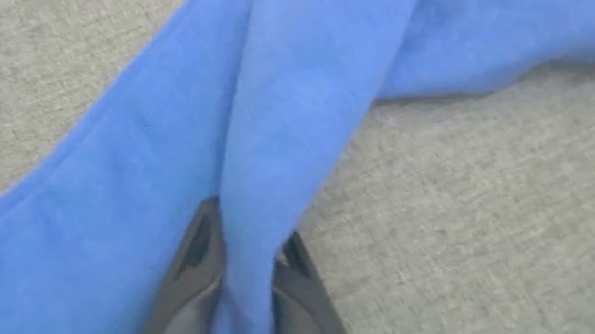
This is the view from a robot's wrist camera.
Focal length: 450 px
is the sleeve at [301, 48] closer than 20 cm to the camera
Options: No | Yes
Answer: Yes
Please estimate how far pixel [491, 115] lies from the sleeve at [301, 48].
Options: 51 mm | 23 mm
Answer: 51 mm
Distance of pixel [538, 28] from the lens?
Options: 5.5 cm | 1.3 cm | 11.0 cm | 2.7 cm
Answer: 11.0 cm
